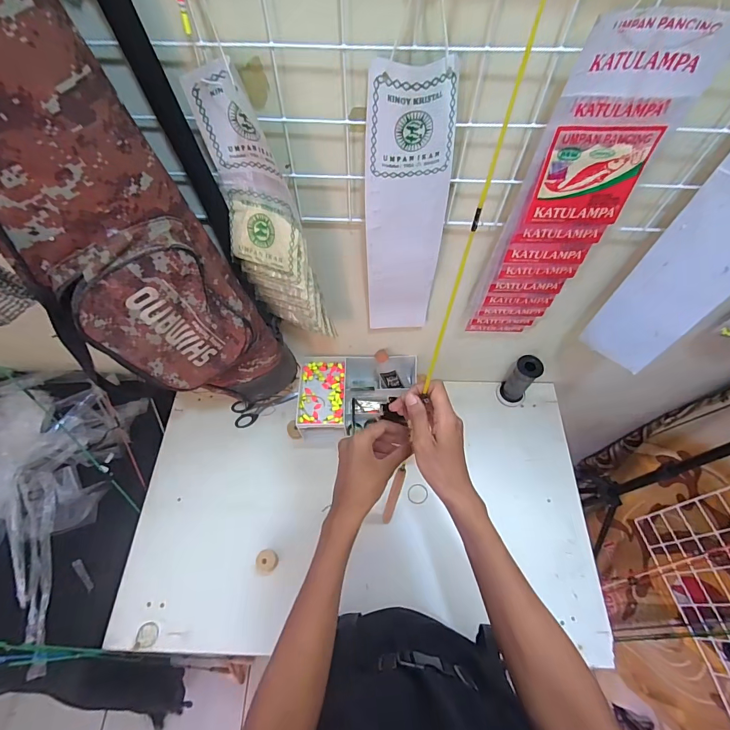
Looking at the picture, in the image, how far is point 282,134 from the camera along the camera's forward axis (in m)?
0.39

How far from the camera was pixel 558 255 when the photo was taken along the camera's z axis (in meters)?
0.47

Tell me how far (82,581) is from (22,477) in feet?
0.72

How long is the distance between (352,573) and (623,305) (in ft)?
1.94

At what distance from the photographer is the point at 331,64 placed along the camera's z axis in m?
0.34

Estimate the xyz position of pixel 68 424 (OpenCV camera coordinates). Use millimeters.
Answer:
(-583, 117, 758)

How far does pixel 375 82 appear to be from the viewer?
0.34m

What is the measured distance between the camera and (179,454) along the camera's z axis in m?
0.76

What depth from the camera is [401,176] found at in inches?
15.63

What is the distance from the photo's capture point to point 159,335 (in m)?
0.45

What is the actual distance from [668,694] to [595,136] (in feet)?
4.02

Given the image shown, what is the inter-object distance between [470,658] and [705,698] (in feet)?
2.49

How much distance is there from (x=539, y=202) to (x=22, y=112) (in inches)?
17.91

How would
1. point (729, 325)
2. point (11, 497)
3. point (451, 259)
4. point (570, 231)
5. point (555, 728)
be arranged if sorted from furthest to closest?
point (11, 497)
point (729, 325)
point (451, 259)
point (570, 231)
point (555, 728)

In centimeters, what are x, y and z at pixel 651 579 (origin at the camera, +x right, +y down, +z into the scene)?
(72.2, 53.9, 97.1)

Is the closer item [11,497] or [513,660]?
[513,660]

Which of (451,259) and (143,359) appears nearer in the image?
(143,359)

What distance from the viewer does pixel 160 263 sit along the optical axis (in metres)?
0.39

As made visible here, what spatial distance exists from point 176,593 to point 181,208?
62.5 cm

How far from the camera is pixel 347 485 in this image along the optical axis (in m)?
0.46

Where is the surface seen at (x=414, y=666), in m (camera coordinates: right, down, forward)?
(0.053, 0.319, 0.408)

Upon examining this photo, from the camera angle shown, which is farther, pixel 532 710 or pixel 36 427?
pixel 36 427

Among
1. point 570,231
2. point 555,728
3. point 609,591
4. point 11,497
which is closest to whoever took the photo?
point 555,728
